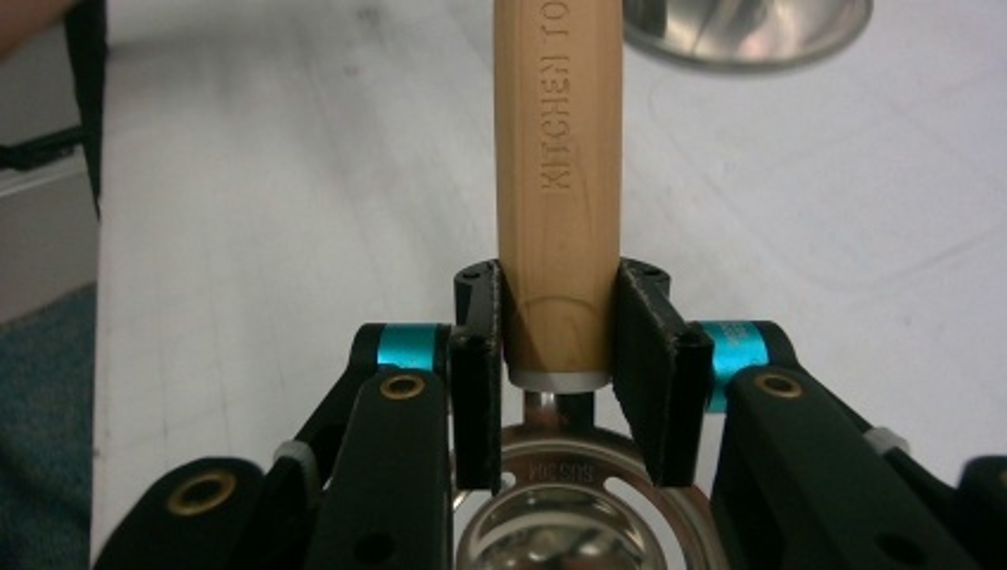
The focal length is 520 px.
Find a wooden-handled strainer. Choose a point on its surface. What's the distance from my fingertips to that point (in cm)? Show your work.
Where the fingertips would meet: pixel (544, 323), depth ≈ 11.2 cm
Wooden-handled strainer: pixel (559, 179), depth ≈ 9.1 cm
Ahead = object depth − fingertip depth = 9.1 − 11.2 = -2.1 cm
Right of the fingertips ≈ 0.1 cm
Down from the fingertips ≈ -2.7 cm
Total distance = √(ahead² + right² + down²) = √((-2.1)² + 0.1² + (-2.7)²) = 3.4 cm
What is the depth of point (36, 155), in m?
1.240
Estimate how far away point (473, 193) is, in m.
0.240
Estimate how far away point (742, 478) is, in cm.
6.5
